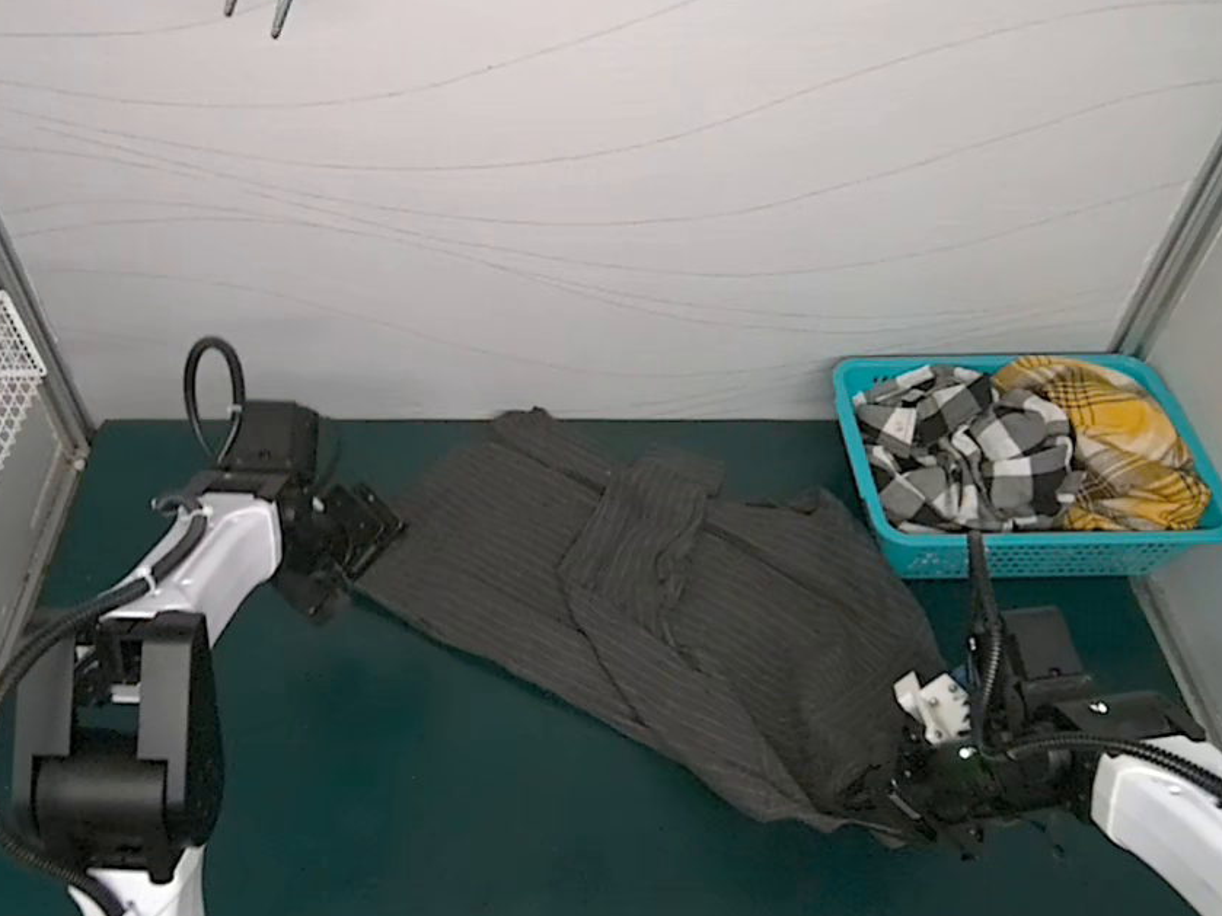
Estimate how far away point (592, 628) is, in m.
1.056
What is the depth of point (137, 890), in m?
0.568
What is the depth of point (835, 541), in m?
1.094
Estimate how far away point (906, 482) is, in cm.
109.7
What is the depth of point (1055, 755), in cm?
62.8
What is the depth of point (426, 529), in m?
1.145
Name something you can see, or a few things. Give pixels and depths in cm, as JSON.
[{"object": "black white checked shirt", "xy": [951, 449], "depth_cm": 111.9}]
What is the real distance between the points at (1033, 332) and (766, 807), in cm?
66.8
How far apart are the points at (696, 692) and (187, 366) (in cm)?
54.4
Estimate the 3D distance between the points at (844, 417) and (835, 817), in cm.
46.0
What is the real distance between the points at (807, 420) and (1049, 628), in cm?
57.3
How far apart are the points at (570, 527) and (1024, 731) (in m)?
0.573
